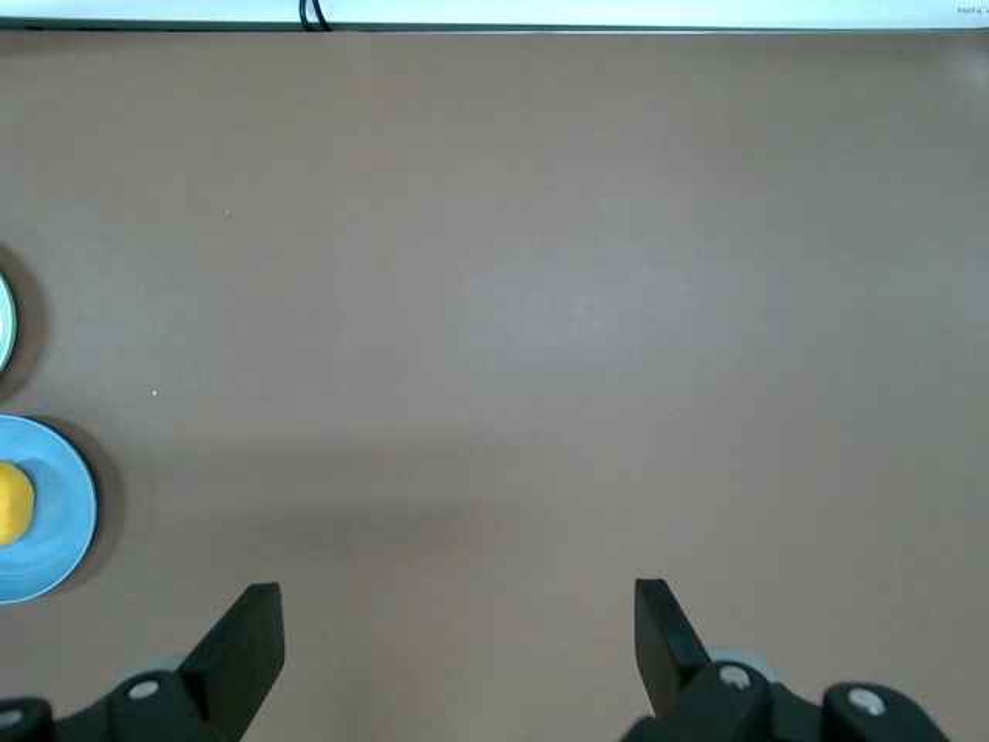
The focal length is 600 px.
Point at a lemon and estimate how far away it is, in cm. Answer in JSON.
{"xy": [16, 486], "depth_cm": 59.9}
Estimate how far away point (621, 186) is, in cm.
63.6
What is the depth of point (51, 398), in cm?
64.0
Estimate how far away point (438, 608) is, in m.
0.648
